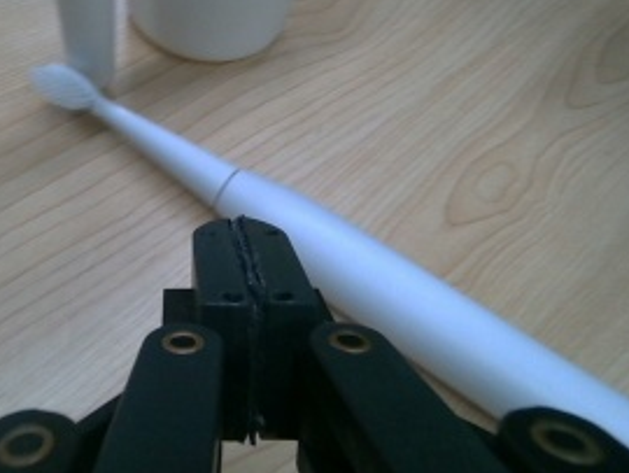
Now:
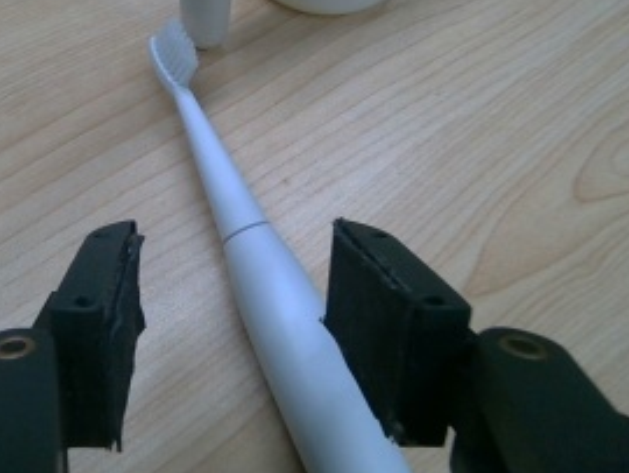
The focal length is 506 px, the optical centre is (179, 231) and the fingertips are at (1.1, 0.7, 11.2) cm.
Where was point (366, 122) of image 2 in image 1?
[254, 157]
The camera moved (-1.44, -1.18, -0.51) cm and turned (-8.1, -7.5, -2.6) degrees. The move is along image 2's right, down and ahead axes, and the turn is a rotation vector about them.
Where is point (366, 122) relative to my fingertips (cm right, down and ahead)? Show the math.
In image 1: (254, 157)
Lens distortion: small
Without the rotation = (254, 157) rotated by (8.1, 7.5, 2.6) degrees = (332, 84)
Disparity in y = 84 - 122 = -38 px
Pixels from centre = 84 - 231 = -147 px
Depth = (focal length × move down - pixels from centre × move ahead) / disparity = (506 × (-1.18) - (-147) × (-0.51)) / (-38) = (-597.08 - 74.97) / (-38) = -672.05 / (-38) = 17.7 cm
Right of the camera = (x - centre x) × depth / focal length = (366 - 179) × 17.7 / 506 = 6.5 cm
Down from the camera = (y - centre y) × depth / focal length = (122 - 231) × 17.7 / 506 = -3.8 cm
Offset = (right, down, depth) - fingertips = (6.5, -3.8, 17.7) - (1.1, 0.7, 11.2) = (5.4, -4.5, 6.5) cm
Would the fingertips close on that exact spot? no
